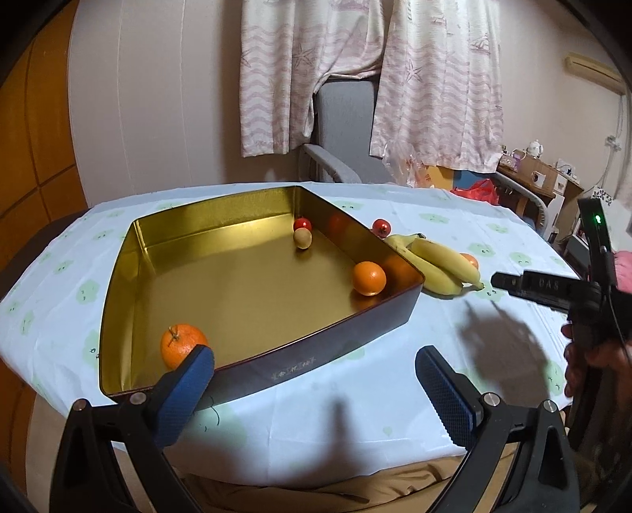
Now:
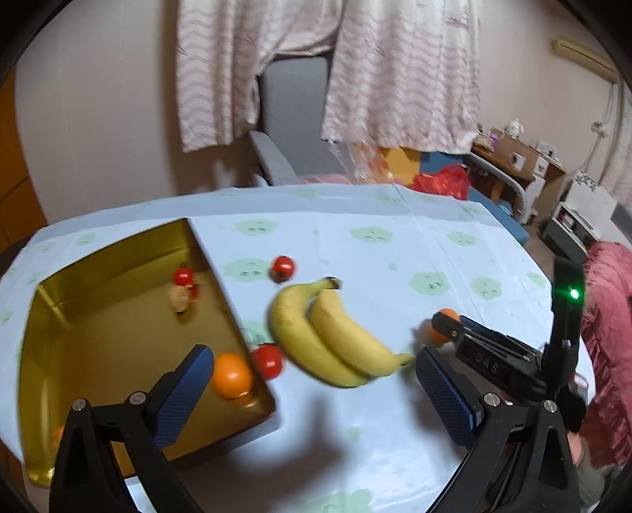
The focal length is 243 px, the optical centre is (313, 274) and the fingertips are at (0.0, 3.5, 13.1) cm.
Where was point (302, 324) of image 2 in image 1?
[411, 252]
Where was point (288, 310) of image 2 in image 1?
[399, 245]
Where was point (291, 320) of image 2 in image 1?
[403, 249]
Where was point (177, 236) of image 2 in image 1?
[284, 200]
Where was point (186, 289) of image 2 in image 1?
[310, 232]
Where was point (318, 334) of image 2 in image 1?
[424, 257]
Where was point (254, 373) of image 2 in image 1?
[387, 275]
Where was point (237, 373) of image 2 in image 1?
[377, 273]
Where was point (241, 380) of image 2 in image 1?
[380, 278]
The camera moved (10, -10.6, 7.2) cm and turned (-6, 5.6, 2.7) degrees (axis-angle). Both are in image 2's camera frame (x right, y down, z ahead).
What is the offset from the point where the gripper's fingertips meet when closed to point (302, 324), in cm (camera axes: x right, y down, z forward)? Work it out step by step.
Match in image 1: (411, 252)
Lens distortion: small
With the camera's turn undone = (411, 252) rotated by (6, -5.6, -2.7) degrees = (384, 223)
Parallax in y = 223 - 324 = -101 px
Pixels from centre = 223 - 274 = -51 px
Depth = (focal length * move down - pixels from centre * move ahead) / parallax = (243 * (-10.6) - (-51) * 7.2) / (-101) = (-2575.8 - (-367.2)) / (-101) = -2208.6 / (-101) = 21.9 cm
Right of the camera = (x - centre x) * depth / focal length = (302 - 313) * 21.9 / 243 = -1.0 cm
Down from the camera = (y - centre y) * depth / focal length = (324 - 274) * 21.9 / 243 = 4.5 cm
Offset = (right, down, depth) - fingertips = (-1.0, 4.5, 21.9) - (0.0, 3.5, 13.1) = (-1.0, 1.0, 8.8) cm
Between the fingers? no
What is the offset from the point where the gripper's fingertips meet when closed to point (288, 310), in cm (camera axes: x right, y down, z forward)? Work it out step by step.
Match in image 1: (399, 245)
Lens distortion: small
With the camera's turn undone = (399, 245) rotated by (6, -5.6, -2.7) degrees = (372, 217)
Parallax in y = 217 - 310 = -93 px
Pixels from centre = 217 - 274 = -57 px
Depth = (focal length * move down - pixels from centre * move ahead) / parallax = (243 * (-10.6) - (-57) * 7.2) / (-93) = (-2575.8 - (-410.4)) / (-93) = -2165.4 / (-93) = 23.3 cm
Right of the camera = (x - centre x) * depth / focal length = (288 - 313) * 23.3 / 243 = -2.4 cm
Down from the camera = (y - centre y) * depth / focal length = (310 - 274) * 23.3 / 243 = 3.5 cm
Offset = (right, down, depth) - fingertips = (-2.4, 3.5, 23.3) - (0.0, 3.5, 13.1) = (-2.4, 0.0, 10.2) cm
Between the fingers? no
